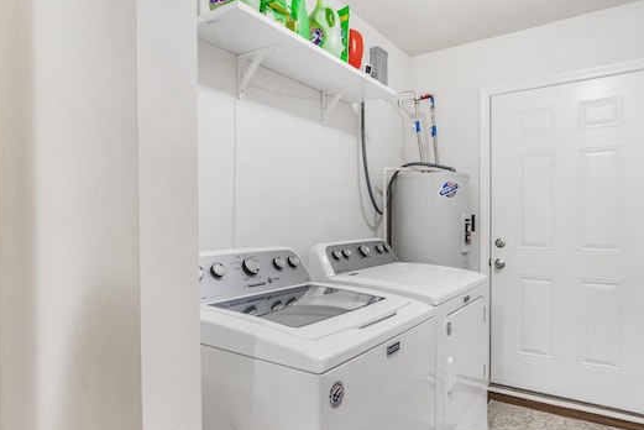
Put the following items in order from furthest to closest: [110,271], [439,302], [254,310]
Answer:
[439,302]
[254,310]
[110,271]

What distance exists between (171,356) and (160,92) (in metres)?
0.43

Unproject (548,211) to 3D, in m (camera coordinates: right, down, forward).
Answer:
(1.46, -0.02, 2.77)

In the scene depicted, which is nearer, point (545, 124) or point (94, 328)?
point (94, 328)

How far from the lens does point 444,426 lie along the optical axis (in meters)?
1.58

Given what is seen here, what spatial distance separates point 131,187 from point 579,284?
9.24ft

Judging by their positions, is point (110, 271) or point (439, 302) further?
point (439, 302)

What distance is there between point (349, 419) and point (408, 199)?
182cm

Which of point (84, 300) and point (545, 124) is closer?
point (84, 300)

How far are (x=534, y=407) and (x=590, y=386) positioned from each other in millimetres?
355

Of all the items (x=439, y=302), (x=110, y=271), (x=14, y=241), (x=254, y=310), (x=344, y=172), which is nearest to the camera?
(x=110, y=271)

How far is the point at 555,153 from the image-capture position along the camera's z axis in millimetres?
2746

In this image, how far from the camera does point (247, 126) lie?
73.5 inches

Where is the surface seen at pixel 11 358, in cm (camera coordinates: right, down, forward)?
(-65, 30, 86)

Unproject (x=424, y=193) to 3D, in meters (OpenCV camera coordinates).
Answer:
(0.63, -0.13, 2.63)

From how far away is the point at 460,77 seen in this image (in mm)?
3056

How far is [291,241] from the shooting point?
2.10 m

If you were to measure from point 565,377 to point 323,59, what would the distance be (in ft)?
8.03

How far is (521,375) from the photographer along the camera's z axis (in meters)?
2.84

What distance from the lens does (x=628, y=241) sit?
2.55 m

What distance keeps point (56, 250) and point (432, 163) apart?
2.61m

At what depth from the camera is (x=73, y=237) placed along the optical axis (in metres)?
0.76

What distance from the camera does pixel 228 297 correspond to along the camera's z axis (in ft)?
4.77
